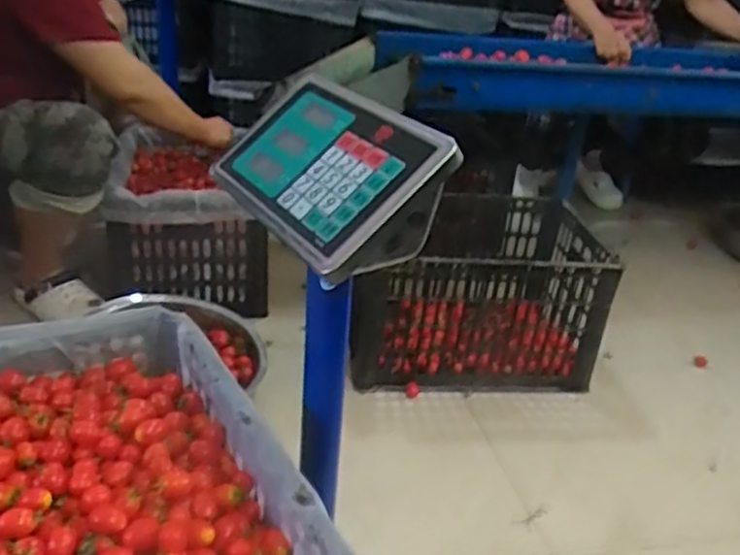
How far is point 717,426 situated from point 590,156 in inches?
52.57

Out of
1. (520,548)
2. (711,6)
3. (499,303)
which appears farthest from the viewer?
(711,6)

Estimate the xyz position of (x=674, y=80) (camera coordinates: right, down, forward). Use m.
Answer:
(0.734, -0.477, 1.678)

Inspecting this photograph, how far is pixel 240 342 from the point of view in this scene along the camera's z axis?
132.0cm

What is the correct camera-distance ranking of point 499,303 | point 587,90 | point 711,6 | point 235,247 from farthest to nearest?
point 711,6
point 587,90
point 235,247
point 499,303

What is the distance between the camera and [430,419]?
1281 mm

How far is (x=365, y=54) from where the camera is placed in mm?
1768

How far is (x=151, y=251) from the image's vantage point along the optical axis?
1.46 m

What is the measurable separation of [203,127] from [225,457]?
1.09 m

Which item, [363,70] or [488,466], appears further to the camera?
[363,70]

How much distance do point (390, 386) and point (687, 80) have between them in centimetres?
104.2

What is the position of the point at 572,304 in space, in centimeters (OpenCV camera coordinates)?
(39.8, 5.2, 136.6)

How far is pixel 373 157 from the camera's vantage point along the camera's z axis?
0.59 metres

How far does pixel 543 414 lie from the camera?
4.393 ft

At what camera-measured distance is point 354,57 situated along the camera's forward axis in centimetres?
175.2

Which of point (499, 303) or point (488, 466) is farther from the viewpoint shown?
point (499, 303)

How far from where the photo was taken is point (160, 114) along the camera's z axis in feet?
4.91

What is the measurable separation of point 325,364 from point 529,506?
20.93 inches

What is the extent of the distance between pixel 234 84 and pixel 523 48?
0.90 meters

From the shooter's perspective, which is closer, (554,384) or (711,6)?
(554,384)

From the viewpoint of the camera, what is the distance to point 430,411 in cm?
130.6

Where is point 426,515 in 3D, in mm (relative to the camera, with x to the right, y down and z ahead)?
(87, 365, 1066)

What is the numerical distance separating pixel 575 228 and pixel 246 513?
102.0cm
